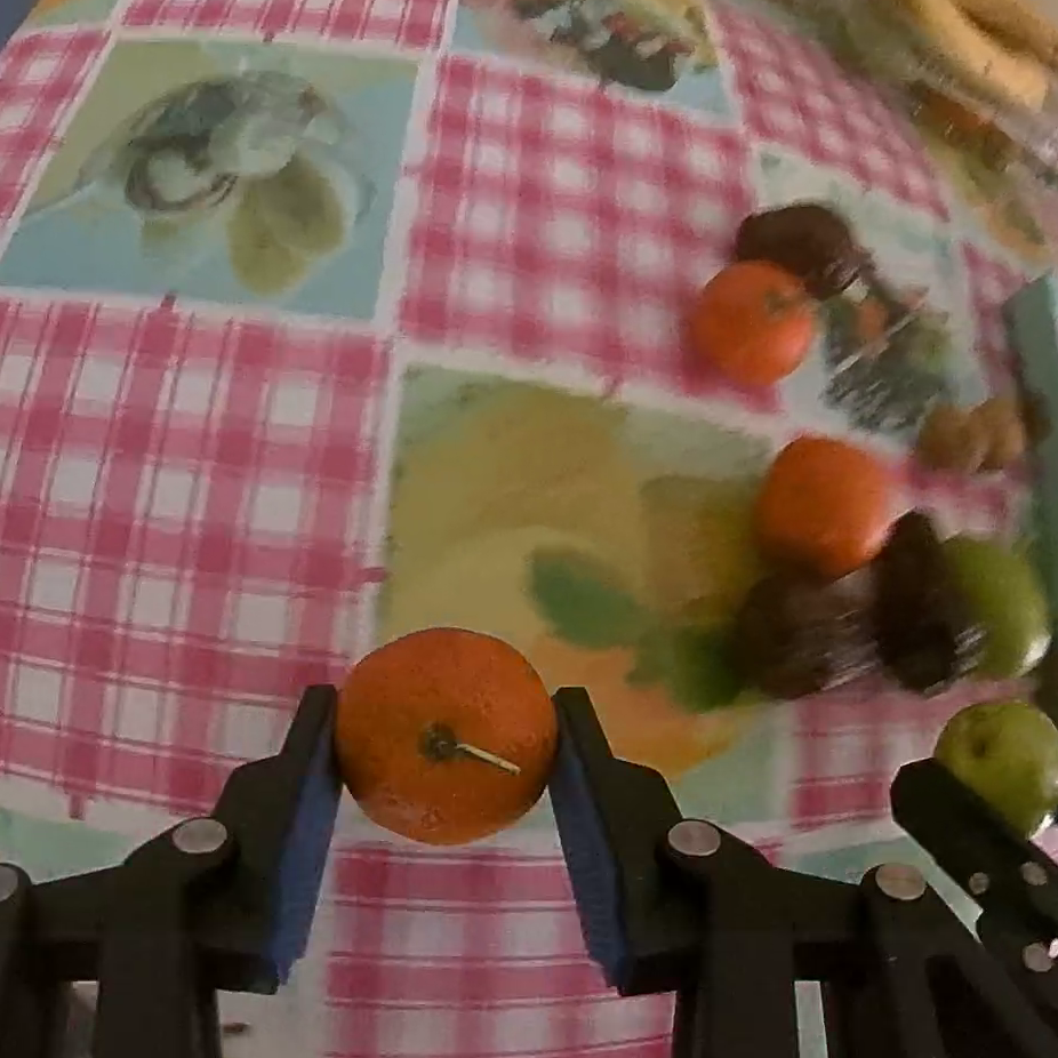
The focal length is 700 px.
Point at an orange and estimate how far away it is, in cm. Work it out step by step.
Pixel: (440, 703)
Edges: (336, 735), (556, 735)
Size in pixels = 556 - 336 = 220 px
Real size ≈ 3.3 cm
Depth = focal length × real size / size in pixels = 700 × 3.3 / 220 = 10.5 cm
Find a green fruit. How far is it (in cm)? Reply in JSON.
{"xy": [999, 584], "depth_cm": 16.8}
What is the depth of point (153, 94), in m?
0.191
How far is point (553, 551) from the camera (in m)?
0.176
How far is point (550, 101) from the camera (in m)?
0.216
